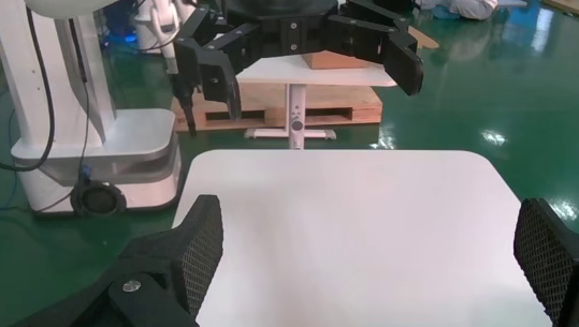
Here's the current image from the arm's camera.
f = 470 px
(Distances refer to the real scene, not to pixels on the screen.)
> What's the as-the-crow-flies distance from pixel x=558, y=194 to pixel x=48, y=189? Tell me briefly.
The distance is about 82.7 inches.
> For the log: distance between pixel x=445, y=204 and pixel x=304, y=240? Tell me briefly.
9.5 inches or so.
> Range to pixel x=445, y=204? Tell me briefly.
Somewhere near 29.1 inches.
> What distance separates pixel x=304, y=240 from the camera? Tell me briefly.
Around 27.2 inches.
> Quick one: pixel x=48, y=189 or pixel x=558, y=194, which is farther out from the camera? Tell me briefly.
Pixel x=558, y=194 is the more distant one.
